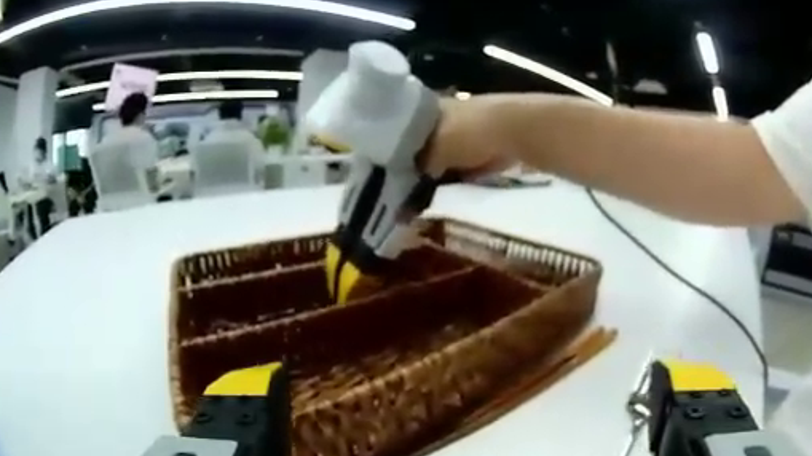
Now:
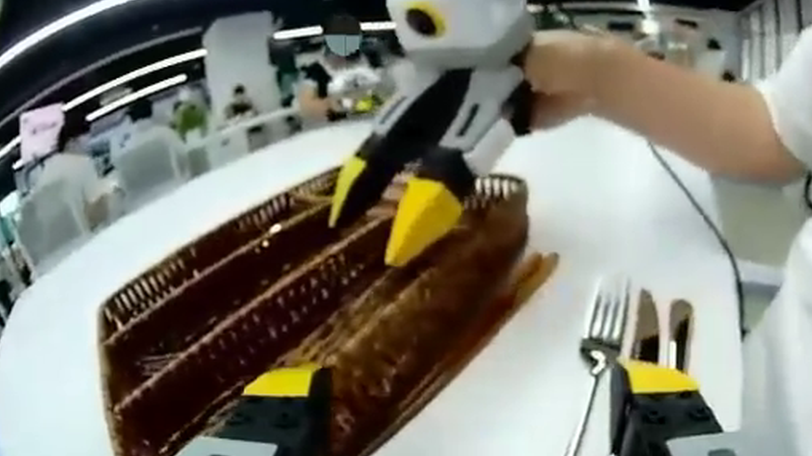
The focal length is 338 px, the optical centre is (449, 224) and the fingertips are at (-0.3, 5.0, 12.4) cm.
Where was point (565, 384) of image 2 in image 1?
[611, 429]
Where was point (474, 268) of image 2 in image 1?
[550, 322]
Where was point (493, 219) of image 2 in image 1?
[566, 289]
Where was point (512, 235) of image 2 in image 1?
[582, 305]
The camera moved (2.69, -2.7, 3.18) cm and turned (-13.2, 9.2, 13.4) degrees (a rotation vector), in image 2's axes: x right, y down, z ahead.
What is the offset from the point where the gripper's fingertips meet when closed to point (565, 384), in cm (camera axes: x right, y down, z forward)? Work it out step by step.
Same point in image 1: (611, 429)
Lens distortion: too large to triangulate
Estimated depth ≈ 15.8 cm
Right of the camera ≈ 6.2 cm
Down from the camera ≈ 8.5 cm
Offset = (right, down, depth) - fingertips = (6.2, 8.5, 15.8) - (-0.3, 5.0, 12.4) = (6.5, 3.5, 3.4) cm
If I closed now, would that point be between the fingertips? no
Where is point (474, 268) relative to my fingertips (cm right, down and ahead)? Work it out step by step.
Same point in image 1: (550, 322)
Lens distortion: too large to triangulate
Estimated depth ≈ 21.4 cm
Right of the camera = (x - centre x) · depth / focal length = (474 - 449) · 21.4 / 338 = 1.6 cm
Down from the camera = (y - centre y) · depth / focal length = (268 - 224) · 21.4 / 338 = 2.8 cm
Offset = (right, down, depth) - fingertips = (1.6, 2.8, 21.4) - (-0.3, 5.0, 12.4) = (1.9, -2.2, 9.0) cm
If I closed now, would that point be between the fingertips? no
